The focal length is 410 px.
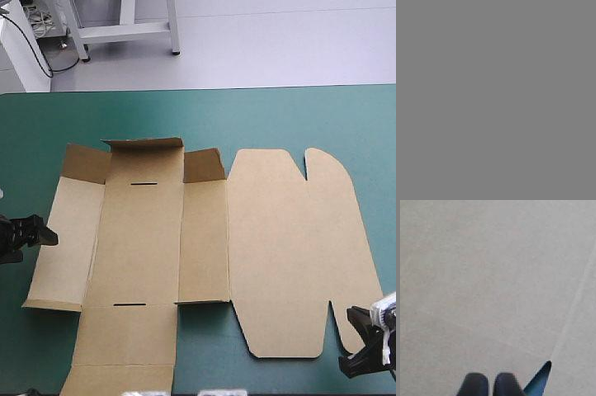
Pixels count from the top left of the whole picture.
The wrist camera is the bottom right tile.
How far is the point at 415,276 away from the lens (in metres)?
0.287

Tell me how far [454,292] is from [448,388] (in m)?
0.067

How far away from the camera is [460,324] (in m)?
0.267

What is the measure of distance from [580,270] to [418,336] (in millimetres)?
118

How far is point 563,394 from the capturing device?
0.243 meters

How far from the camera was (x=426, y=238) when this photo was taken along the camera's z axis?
303mm

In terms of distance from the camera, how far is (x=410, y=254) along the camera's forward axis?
0.972ft

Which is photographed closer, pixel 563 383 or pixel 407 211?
pixel 563 383

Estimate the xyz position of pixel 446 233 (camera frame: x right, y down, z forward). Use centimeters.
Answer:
(-3.8, -4.8, 30.4)

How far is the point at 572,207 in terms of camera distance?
309 mm

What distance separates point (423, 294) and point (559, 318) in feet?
0.308

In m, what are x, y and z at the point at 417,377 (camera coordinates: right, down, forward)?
(-0.050, 0.049, 0.251)

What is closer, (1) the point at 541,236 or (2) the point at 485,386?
(2) the point at 485,386

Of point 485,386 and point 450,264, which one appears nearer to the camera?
point 485,386

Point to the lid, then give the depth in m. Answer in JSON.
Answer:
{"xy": [494, 240], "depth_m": 0.299}

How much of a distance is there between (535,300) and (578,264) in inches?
1.63

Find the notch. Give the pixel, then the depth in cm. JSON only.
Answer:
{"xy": [544, 368], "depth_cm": 25.0}

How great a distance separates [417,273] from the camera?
288 millimetres

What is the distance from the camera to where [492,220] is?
0.307 m
